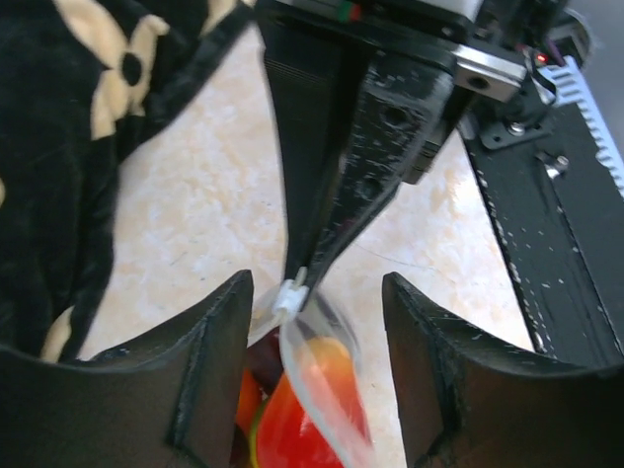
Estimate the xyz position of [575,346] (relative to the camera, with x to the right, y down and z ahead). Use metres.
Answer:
(0.234, 0.100, 0.336)

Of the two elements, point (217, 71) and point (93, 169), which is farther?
point (217, 71)

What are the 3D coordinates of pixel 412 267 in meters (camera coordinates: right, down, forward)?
(0.099, 0.033, 0.382)

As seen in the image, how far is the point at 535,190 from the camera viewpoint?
0.37 metres

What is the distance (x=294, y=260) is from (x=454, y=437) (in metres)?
0.10

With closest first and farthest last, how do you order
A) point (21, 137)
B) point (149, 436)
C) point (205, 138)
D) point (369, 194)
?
point (149, 436)
point (369, 194)
point (21, 137)
point (205, 138)

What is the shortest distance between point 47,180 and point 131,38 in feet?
0.53

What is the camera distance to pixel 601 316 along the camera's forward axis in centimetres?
33.6

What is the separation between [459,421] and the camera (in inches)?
2.73

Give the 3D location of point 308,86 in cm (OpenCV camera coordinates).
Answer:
(-0.1, -4.3, 11.1)

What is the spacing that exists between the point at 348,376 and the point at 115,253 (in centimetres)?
35.5

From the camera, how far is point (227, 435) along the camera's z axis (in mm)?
111

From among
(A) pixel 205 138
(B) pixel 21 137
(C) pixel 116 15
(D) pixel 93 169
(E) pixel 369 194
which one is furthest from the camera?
(A) pixel 205 138

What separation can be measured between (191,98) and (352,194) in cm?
40.3

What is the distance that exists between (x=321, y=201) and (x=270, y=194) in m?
0.29

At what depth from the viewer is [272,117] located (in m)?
0.45

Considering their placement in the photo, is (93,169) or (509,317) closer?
(509,317)

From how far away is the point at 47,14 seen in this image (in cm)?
33.3

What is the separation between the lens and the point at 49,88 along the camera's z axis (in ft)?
1.12

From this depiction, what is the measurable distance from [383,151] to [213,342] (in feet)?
0.24

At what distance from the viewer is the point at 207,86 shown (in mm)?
477

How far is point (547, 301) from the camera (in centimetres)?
34.9

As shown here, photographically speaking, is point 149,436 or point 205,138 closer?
point 149,436
